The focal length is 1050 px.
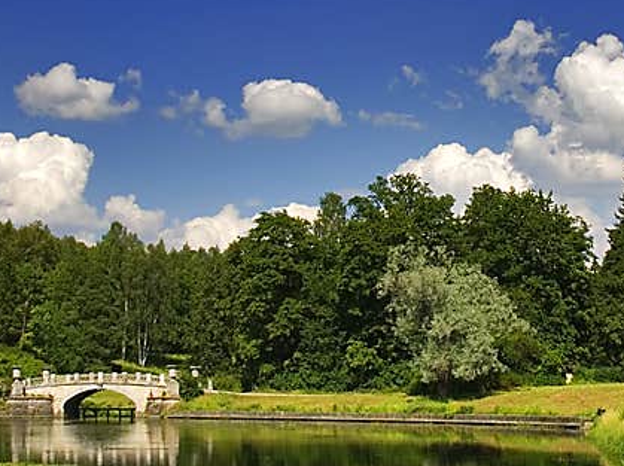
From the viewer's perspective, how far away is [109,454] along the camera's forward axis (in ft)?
169

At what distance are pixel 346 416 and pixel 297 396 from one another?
11.8m

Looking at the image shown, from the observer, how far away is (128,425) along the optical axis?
74476mm

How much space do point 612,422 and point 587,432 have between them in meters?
4.67

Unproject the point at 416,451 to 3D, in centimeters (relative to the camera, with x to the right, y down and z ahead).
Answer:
(473, 977, 4794)

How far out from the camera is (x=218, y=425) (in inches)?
2753

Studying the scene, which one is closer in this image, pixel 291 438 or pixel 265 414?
pixel 291 438

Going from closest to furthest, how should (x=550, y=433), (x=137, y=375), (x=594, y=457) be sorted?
(x=594, y=457)
(x=550, y=433)
(x=137, y=375)

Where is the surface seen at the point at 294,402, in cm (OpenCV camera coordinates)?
(-109, 1155, 7393)

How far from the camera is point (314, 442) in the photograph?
5431 centimetres

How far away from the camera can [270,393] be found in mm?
82083

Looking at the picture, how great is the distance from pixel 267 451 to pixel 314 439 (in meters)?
5.82

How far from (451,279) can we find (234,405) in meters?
17.6

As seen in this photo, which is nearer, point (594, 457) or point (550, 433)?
point (594, 457)

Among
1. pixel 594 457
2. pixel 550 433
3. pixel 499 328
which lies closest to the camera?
pixel 594 457

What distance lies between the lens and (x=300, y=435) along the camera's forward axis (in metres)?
59.3

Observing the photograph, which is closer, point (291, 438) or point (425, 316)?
point (291, 438)

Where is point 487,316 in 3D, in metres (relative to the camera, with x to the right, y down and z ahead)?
(11.40, 5.41, 68.09)

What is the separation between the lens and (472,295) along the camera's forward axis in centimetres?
6970

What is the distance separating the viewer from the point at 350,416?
66493 mm

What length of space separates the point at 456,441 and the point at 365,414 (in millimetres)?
14532

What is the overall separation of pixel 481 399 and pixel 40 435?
26131mm

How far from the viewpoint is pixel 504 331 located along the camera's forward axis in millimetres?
69355
